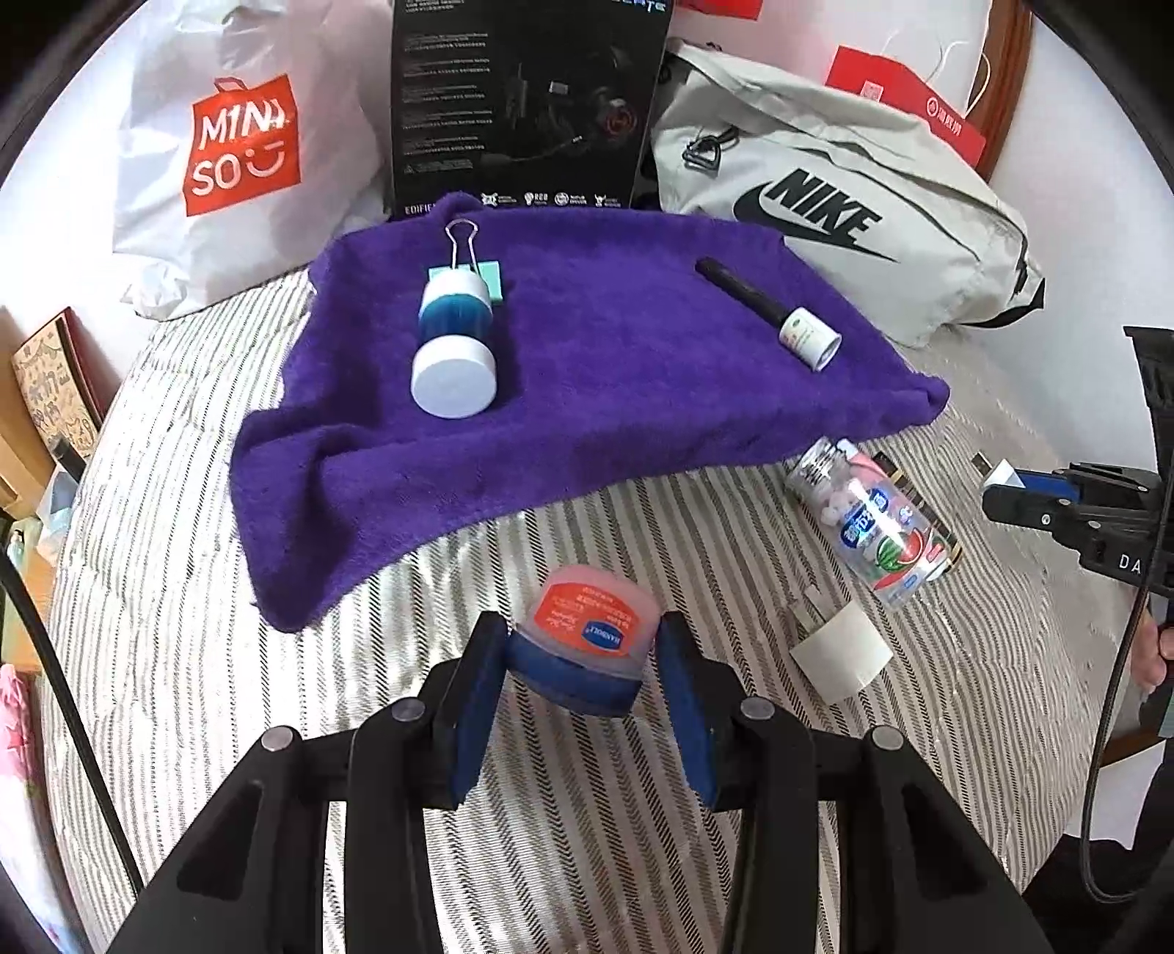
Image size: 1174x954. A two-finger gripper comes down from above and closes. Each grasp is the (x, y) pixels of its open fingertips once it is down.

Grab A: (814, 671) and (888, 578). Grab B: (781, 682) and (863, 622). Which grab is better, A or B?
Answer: B

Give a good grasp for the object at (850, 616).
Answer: [[778, 711], [869, 613]]

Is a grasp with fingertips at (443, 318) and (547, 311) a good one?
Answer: No

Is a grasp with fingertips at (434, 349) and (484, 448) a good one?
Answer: No

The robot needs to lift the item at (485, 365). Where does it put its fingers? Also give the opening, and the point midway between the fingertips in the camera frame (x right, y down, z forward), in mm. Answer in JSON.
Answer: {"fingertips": [[401, 357], [514, 349]], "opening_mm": 56, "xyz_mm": [-60, -76, 202]}

